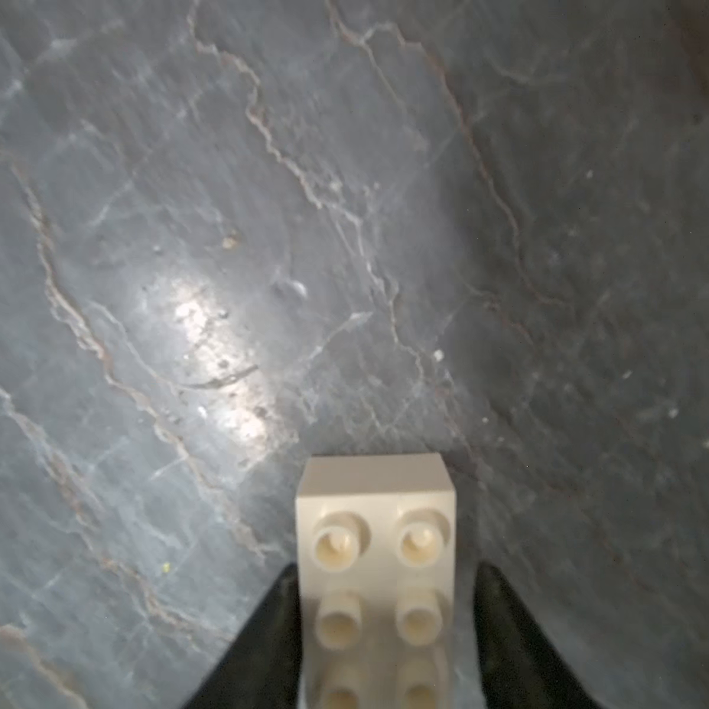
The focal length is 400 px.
left/right distance from the fingertips to the white oblong brick seen at column 376, row 539
Measure in m.
left by 0.004 m
Say whether I should move up or down, in my camera's view, to point at the white oblong brick seen at column 376, row 539.
up
